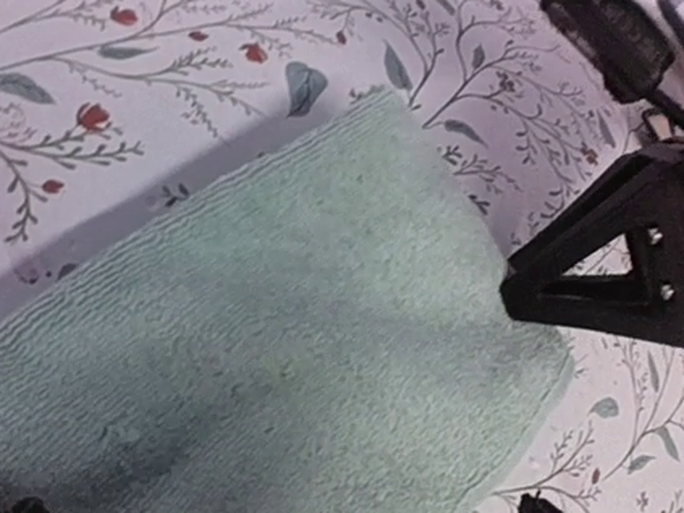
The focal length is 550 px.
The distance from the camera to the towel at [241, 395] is 14.1 cm.
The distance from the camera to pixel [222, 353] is 14.2 cm.
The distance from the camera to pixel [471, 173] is 25.5 cm.
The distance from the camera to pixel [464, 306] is 19.3 cm.
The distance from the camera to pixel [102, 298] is 12.7 cm.
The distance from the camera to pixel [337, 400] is 15.5 cm.
